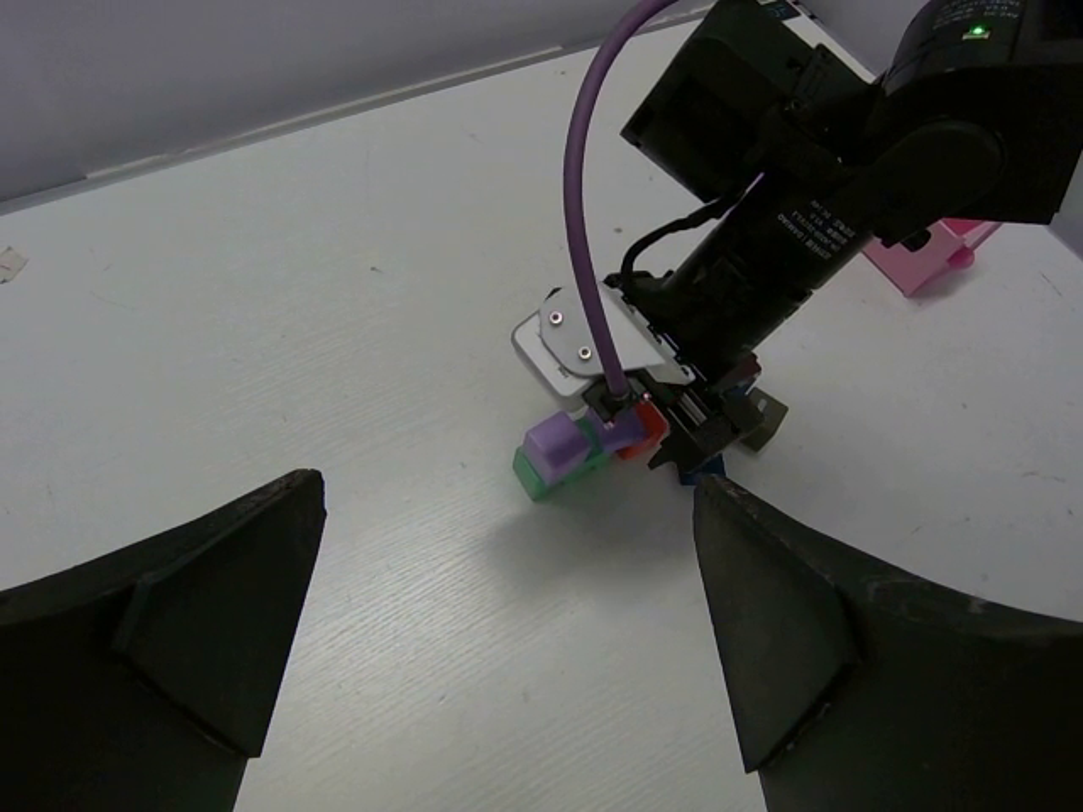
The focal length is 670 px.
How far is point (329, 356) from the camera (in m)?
0.48
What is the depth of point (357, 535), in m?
0.42
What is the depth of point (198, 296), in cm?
48.9
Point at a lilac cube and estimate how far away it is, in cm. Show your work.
Position in the image: (559, 447)
Endpoints: (533, 464), (579, 430)
Apparent size = √((579 − 533)² + (464 − 430)²) = 57 px
Real size ≈ 3.5 cm
Distance from the camera = focal length × real size ÷ apparent size = 670 × 3.5 ÷ 57 = 41.1 cm
